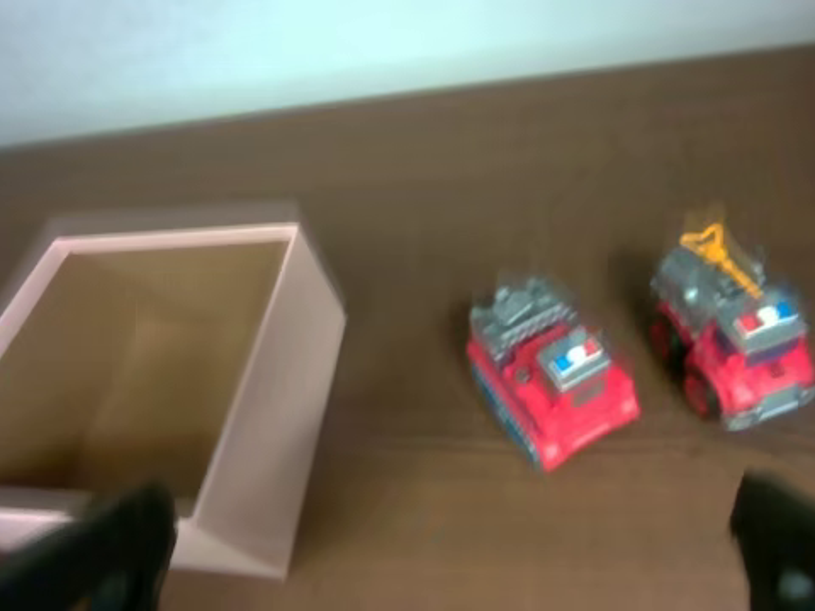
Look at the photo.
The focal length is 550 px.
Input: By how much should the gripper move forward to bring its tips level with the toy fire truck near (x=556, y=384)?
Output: about 16.1 cm
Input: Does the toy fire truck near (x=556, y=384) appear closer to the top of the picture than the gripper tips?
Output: yes
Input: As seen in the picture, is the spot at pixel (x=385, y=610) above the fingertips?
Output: no
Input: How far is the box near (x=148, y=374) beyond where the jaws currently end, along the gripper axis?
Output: about 29.0 cm
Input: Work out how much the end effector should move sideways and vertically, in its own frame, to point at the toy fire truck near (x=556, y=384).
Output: right 5.7 cm, down 7.9 cm
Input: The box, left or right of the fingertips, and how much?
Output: left 22.8 cm
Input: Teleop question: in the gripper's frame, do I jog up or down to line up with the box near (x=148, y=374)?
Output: down
